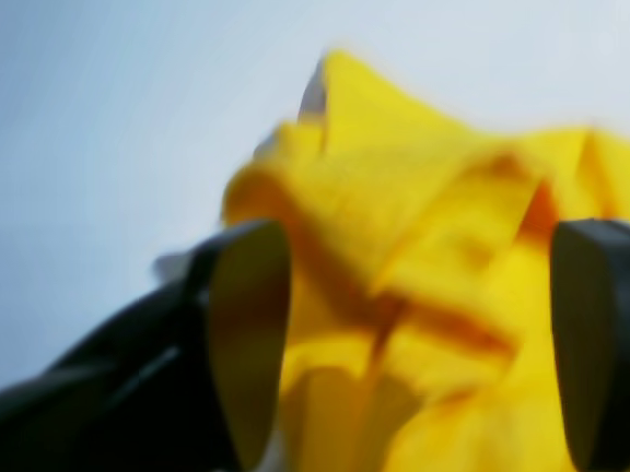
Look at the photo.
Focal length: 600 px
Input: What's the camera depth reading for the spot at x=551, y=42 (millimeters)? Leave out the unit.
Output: 279
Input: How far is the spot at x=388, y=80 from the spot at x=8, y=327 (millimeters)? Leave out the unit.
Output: 156
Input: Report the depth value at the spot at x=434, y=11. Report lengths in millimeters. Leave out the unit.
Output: 261
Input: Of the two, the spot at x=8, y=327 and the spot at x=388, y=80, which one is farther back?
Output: spot at x=388, y=80
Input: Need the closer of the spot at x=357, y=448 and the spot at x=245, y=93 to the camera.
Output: spot at x=357, y=448
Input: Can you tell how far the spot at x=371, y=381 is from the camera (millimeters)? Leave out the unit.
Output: 185
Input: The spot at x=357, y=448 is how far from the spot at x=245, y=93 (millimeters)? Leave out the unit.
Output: 129
